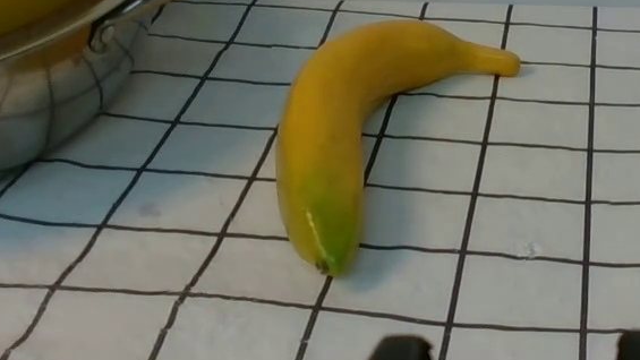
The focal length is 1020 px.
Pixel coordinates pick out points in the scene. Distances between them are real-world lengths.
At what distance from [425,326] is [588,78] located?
17.8 cm

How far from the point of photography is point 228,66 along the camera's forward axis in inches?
19.26

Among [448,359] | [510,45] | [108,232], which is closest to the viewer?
[448,359]

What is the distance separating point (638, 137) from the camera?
41.3cm

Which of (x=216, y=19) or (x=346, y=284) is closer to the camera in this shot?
(x=346, y=284)

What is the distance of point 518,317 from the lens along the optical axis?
333mm

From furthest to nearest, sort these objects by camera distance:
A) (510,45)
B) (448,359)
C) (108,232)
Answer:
(510,45)
(108,232)
(448,359)

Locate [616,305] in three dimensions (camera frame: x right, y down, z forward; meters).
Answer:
(0.098, 0.042, 0.333)

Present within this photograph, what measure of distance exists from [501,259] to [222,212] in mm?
107

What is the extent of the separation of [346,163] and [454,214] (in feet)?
0.148

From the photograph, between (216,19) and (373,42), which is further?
(216,19)

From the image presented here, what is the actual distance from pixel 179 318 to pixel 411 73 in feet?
0.516

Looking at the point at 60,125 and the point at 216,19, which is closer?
the point at 60,125

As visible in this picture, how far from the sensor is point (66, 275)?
37.2 cm

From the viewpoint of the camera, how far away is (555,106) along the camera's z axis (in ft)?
1.438

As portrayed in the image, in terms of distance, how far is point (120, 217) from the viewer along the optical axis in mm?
398

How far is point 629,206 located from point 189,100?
200mm

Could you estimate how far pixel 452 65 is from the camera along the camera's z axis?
45.7 centimetres

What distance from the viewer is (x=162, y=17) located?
21.14 inches

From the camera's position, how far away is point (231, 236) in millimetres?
383

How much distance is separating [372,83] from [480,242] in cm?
9.4

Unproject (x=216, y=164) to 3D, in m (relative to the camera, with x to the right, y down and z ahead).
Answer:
(-0.041, -0.006, 0.421)

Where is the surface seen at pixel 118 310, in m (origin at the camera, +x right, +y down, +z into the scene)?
(-0.065, 0.043, 0.354)
